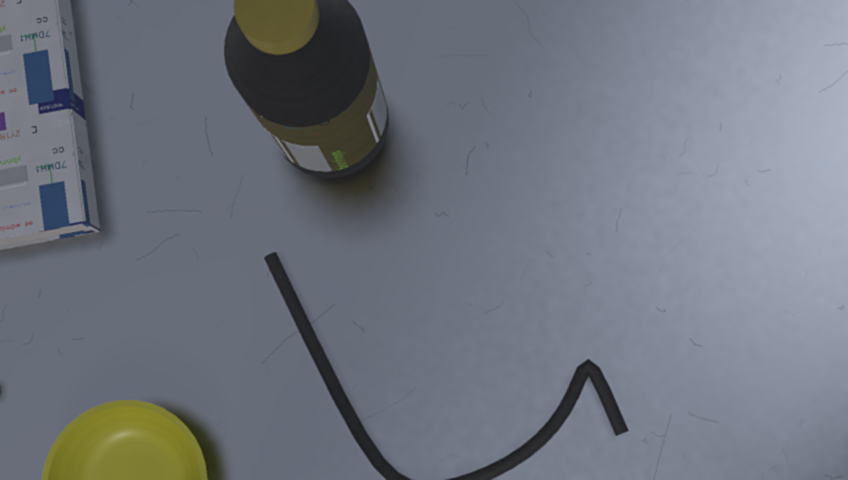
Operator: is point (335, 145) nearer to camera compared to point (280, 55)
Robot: no
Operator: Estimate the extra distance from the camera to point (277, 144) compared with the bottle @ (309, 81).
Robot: roughly 0.086 m
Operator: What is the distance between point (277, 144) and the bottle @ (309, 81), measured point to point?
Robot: roughly 0.091 m
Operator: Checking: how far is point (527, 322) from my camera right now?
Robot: roughly 0.586 m
